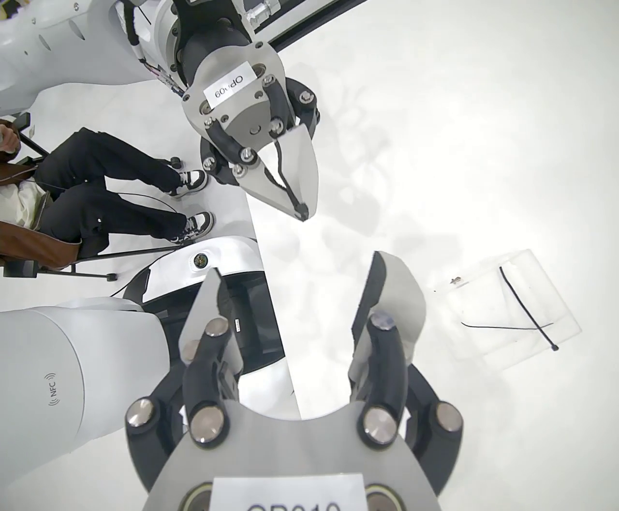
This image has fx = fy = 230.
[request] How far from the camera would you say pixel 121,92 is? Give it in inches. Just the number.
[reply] 57.6
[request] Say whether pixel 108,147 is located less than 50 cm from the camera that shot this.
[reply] no
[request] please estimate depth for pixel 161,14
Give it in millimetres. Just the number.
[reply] 151
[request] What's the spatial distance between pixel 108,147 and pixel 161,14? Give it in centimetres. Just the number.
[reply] 94.6
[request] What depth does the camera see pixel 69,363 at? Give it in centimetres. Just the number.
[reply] 28.4
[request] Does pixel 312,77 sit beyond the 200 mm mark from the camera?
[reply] yes
